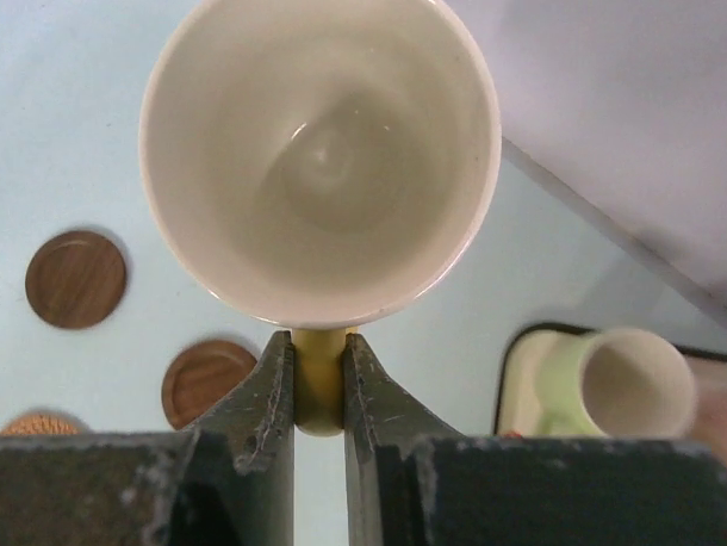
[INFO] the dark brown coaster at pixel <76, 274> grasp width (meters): 0.089
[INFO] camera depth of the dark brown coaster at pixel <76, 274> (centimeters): 45.8
